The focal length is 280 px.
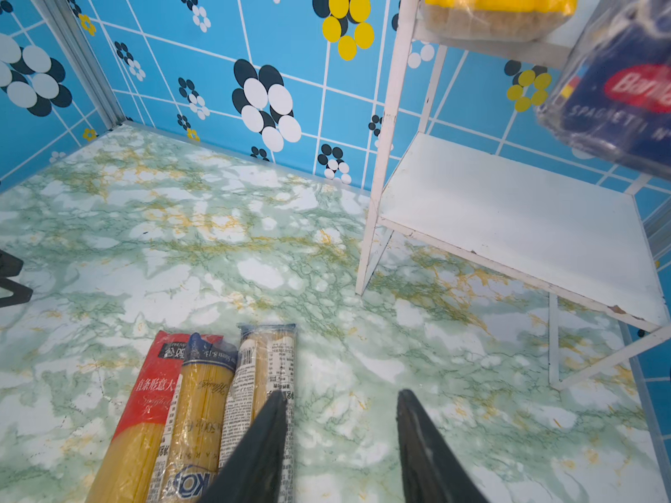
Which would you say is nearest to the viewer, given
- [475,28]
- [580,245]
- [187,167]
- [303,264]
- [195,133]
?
[475,28]

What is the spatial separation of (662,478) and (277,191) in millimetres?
661

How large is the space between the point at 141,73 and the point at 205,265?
1.665 feet

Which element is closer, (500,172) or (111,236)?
(500,172)

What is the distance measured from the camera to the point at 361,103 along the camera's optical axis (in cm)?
51.3

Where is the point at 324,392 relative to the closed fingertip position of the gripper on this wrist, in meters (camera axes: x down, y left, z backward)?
(0.118, 0.014, -0.261)

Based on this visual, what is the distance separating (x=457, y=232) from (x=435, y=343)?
0.170 meters

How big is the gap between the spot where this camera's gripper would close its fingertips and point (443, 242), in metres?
0.240

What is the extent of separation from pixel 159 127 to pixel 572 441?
3.275 feet

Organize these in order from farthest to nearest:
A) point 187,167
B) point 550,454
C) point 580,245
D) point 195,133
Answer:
1. point 195,133
2. point 187,167
3. point 550,454
4. point 580,245

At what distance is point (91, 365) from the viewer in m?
0.370

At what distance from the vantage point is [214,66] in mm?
571

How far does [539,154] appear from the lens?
17.86 inches

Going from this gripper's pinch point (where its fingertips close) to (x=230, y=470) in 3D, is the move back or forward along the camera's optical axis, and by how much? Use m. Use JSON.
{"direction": "back", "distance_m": 0.035}

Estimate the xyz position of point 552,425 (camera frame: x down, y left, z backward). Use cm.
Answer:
(19.8, -26.3, -34.0)

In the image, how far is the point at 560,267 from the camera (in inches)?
11.08

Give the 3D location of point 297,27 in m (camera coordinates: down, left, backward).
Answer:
(-0.355, 0.063, -0.467)

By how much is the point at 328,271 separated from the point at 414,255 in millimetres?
155

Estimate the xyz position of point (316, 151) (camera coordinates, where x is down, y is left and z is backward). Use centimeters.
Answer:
(-20.7, 3.9, -61.8)

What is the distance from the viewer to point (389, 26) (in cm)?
41.8

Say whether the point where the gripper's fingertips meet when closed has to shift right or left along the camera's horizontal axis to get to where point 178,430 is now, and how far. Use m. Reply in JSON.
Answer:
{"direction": "left", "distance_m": 0.152}

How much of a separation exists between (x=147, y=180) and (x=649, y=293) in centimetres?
79.1

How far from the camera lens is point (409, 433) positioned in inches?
2.82

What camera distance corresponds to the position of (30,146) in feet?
2.090

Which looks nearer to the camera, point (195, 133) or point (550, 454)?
point (550, 454)

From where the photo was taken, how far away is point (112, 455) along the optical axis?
0.946 ft
